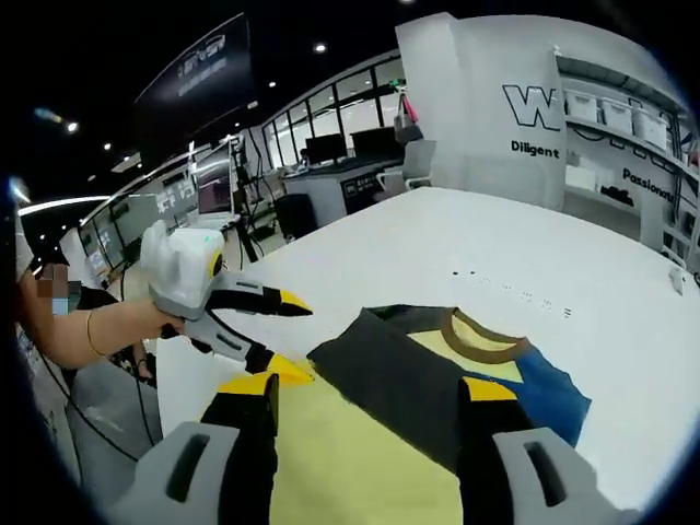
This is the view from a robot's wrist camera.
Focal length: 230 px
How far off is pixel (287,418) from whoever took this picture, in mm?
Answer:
Looks like 224mm.
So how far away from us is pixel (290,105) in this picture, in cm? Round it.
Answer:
Depth: 417cm.
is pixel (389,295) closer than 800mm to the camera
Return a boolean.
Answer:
true
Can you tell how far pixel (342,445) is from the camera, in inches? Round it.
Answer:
Its depth is about 8in.
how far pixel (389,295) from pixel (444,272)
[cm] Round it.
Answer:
roughly 12cm
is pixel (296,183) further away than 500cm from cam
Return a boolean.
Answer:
false
